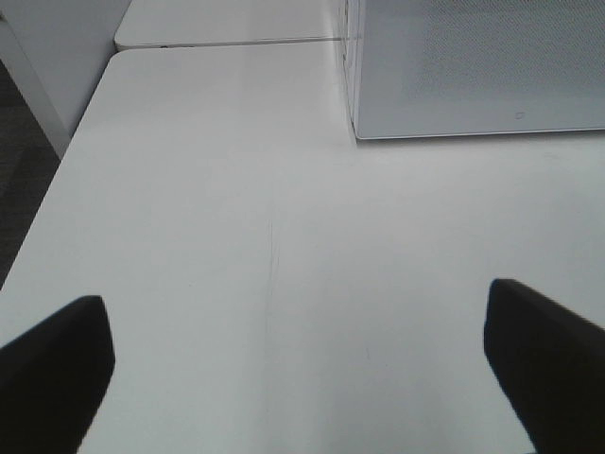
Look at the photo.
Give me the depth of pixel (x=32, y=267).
~453 mm

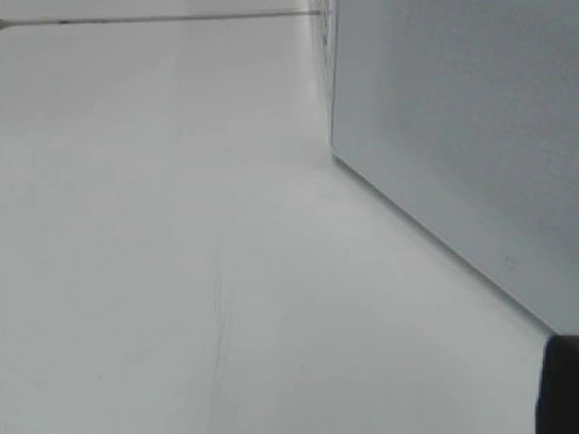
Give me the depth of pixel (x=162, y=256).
~497 mm

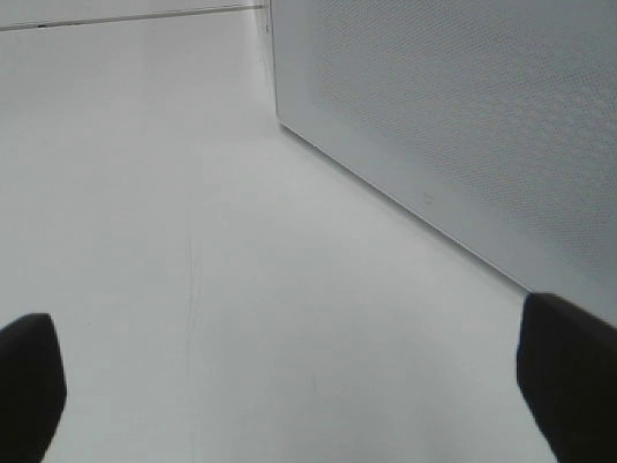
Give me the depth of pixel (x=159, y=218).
~492 mm

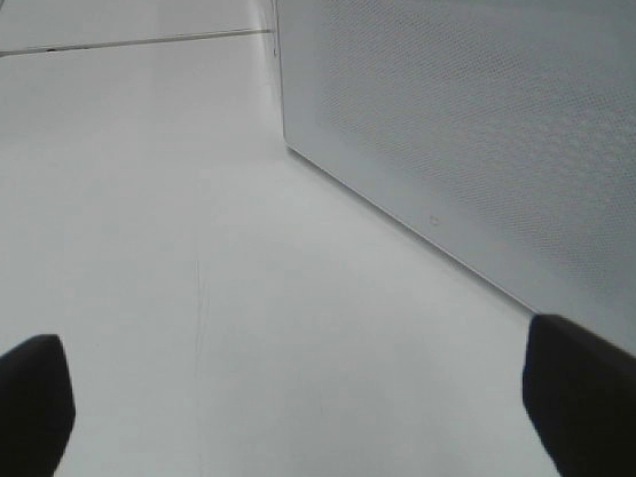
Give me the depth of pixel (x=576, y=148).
~323 mm

